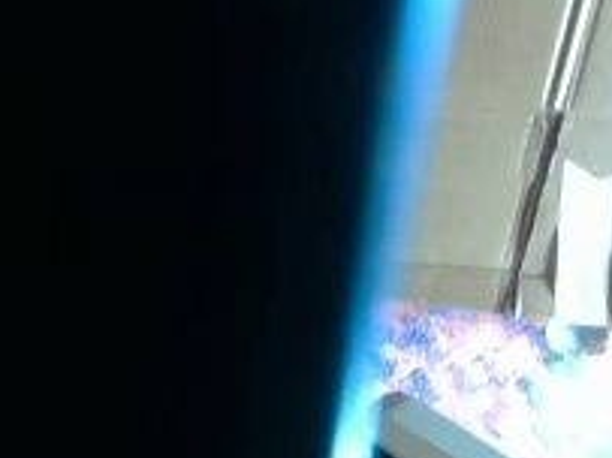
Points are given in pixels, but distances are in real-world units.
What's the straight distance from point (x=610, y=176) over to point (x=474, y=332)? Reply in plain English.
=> The estimated distance from point (x=474, y=332) to point (x=610, y=176) is 8.3in.
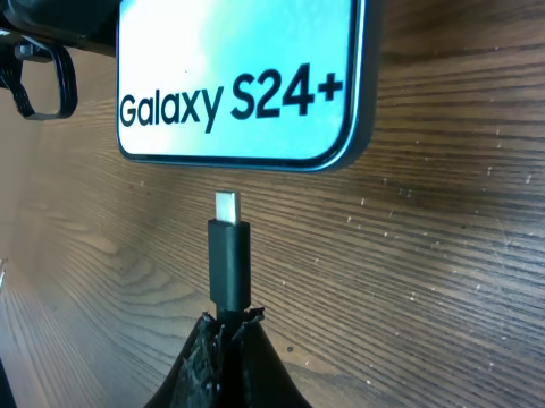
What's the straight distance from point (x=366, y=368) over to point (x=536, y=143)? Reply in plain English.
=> The estimated distance from point (x=536, y=143) to point (x=366, y=368) is 4.4in.
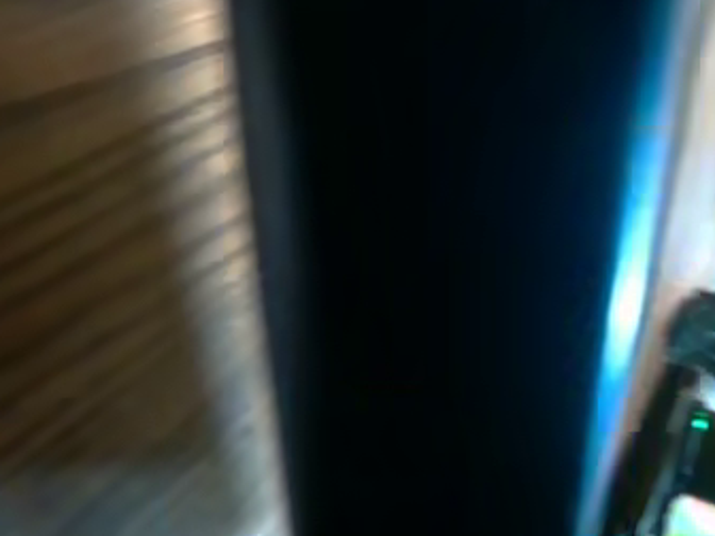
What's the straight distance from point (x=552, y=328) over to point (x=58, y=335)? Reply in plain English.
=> The estimated distance from point (x=58, y=335) to point (x=552, y=328) is 2.8in.
